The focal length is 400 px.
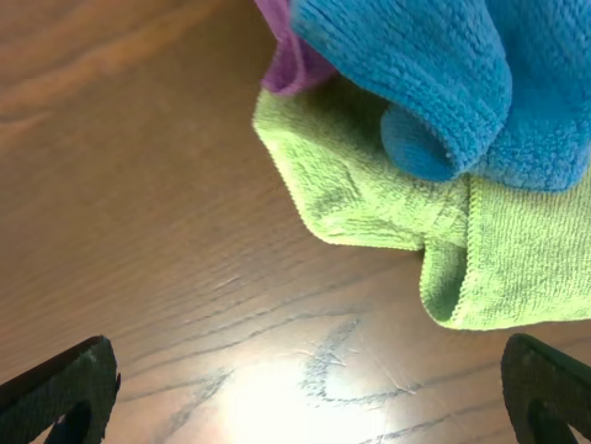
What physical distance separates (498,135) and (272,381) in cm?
17.0

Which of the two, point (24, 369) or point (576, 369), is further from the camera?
point (24, 369)

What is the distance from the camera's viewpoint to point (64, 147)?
0.230 meters

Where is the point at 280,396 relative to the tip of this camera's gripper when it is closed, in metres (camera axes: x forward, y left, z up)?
(0.131, 0.010, -0.064)

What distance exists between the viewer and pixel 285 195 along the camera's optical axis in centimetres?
21.6

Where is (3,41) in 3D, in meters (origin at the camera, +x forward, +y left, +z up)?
(0.230, 0.168, 0.104)

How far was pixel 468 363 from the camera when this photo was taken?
0.694ft

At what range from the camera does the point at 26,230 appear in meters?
0.237

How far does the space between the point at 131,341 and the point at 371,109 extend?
18.6 centimetres

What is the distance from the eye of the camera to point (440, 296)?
0.179 meters

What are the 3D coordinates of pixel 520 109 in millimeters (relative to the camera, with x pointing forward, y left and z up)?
(150, -86, 43)

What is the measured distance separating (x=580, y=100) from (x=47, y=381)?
181 mm

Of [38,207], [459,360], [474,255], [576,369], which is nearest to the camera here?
[576,369]

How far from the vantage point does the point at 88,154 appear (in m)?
0.229

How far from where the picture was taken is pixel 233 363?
228mm

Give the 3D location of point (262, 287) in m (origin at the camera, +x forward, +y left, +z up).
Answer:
(0.222, 0.018, -0.036)

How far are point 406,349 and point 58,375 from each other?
179mm

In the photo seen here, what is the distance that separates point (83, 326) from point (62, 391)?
183 millimetres

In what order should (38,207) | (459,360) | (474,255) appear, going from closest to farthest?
(474,255) → (459,360) → (38,207)

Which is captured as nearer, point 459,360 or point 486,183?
point 486,183

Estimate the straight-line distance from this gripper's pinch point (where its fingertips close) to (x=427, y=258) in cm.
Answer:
10.9

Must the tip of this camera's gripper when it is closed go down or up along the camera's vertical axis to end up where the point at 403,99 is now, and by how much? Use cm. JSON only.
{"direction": "up", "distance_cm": 7.7}

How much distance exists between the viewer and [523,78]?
0.501ft

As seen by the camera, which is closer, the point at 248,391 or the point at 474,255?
the point at 474,255

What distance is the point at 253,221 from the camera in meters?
0.220

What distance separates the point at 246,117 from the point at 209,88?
2.6 cm

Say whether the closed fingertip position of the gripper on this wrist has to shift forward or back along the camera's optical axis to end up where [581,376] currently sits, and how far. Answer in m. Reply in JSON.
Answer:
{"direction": "back", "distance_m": 0.025}
